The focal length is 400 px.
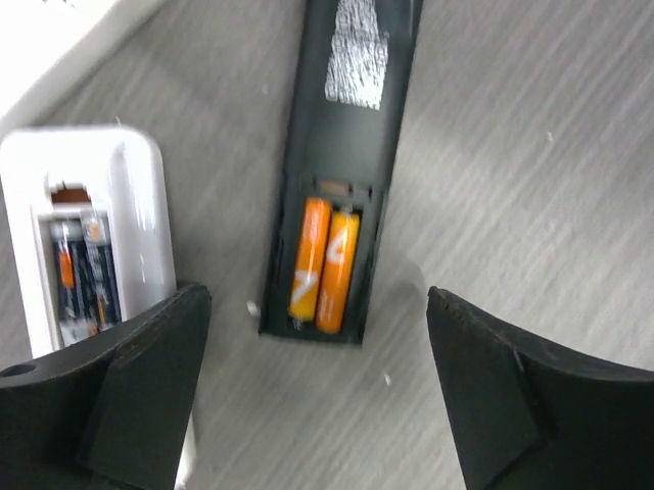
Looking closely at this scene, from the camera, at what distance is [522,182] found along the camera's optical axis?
0.157m

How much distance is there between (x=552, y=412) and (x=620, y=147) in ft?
0.452

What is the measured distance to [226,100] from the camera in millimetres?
144

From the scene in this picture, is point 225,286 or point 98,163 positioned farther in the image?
point 225,286

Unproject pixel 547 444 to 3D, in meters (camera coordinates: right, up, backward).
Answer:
(0.039, -0.035, -0.071)

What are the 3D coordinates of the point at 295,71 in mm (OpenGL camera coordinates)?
(-12, 63, -145)

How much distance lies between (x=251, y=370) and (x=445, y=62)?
0.139 meters

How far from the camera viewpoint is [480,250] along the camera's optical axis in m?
0.160

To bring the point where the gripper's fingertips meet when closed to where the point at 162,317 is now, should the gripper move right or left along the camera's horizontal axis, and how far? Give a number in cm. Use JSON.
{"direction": "left", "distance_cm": 4.1}

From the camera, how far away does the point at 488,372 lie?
0.095 metres

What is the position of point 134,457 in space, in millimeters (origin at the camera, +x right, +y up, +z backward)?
(-43, -47, -89)

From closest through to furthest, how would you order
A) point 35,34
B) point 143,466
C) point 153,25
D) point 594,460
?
point 594,460
point 143,466
point 35,34
point 153,25

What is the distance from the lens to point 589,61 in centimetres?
15.3

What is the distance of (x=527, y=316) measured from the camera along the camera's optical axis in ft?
0.544

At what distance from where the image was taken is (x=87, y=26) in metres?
0.120

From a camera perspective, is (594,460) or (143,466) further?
(143,466)

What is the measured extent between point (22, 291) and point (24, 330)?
0.028m

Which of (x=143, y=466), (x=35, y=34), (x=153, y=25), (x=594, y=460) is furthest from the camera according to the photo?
(x=153, y=25)

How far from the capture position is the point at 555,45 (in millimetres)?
151

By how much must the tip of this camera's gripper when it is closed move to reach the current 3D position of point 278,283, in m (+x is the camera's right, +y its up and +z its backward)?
(-0.014, 0.005, 0.005)

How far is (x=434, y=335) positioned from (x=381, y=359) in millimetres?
32

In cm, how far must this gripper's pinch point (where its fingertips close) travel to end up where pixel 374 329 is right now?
2.9

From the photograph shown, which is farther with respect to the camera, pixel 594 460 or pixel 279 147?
pixel 279 147

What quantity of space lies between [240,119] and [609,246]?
15.6 centimetres

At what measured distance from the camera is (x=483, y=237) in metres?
0.159

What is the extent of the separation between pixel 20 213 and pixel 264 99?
0.288ft

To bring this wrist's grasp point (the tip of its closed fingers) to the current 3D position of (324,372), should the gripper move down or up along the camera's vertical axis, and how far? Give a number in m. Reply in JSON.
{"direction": "down", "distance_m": 0.032}
